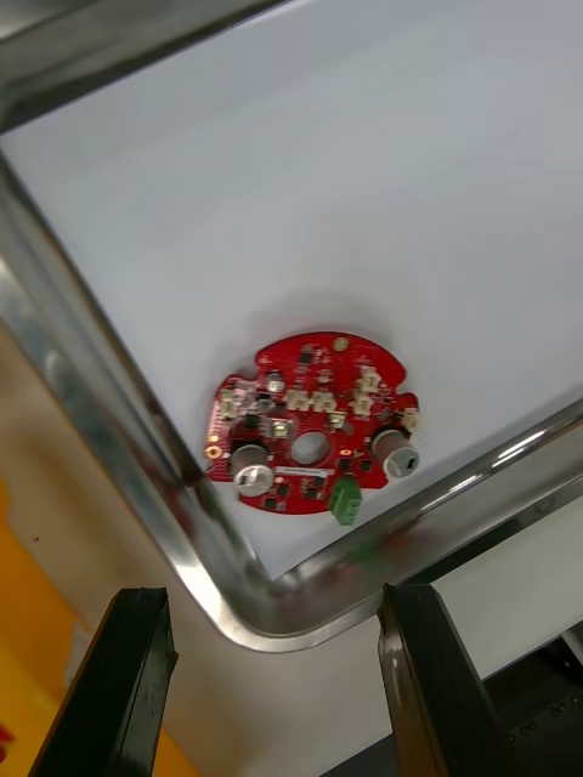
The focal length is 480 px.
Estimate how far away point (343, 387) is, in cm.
19.6
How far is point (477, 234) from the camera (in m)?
0.205
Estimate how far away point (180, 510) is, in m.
0.185
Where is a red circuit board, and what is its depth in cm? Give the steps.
Position in the image: (339, 366)
Endpoints: (213, 403), (372, 435)
Size in the image = √((372 - 213)² + (435 - 403)²) = 162 px
Actual size ≈ 7.1 cm
Distance = focal length · actual size / size in the image = 480 · 7.1 / 162 = 21.0 cm
